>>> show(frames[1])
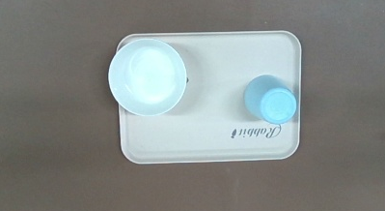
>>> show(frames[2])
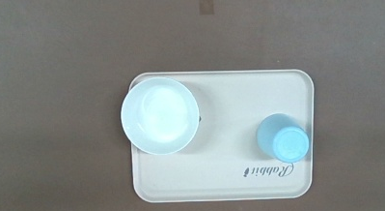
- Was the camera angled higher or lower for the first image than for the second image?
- Lower
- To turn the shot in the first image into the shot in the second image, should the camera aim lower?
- No
